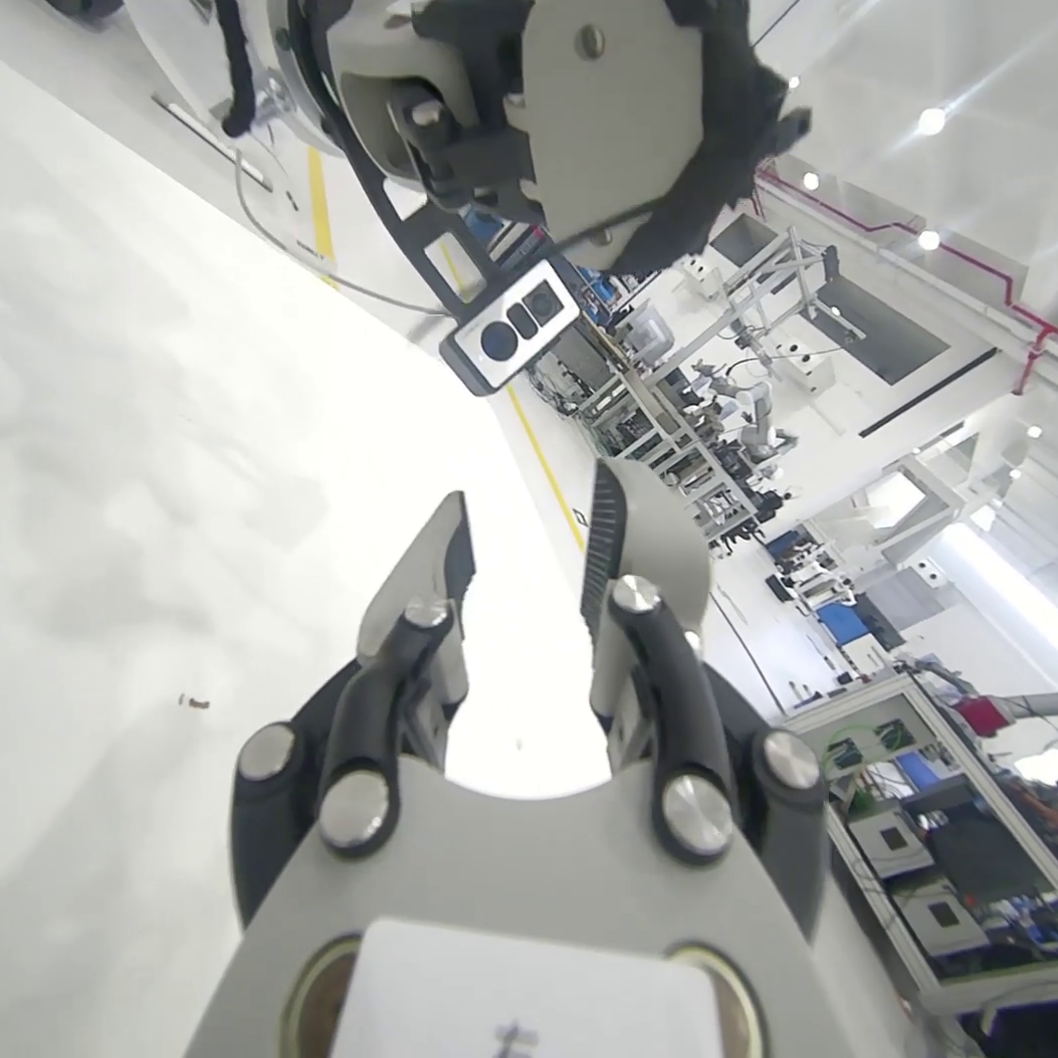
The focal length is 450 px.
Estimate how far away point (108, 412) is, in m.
0.24
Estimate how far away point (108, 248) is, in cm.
30.6
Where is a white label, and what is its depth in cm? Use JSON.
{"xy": [431, 990], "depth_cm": 4.3}
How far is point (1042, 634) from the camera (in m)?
5.45
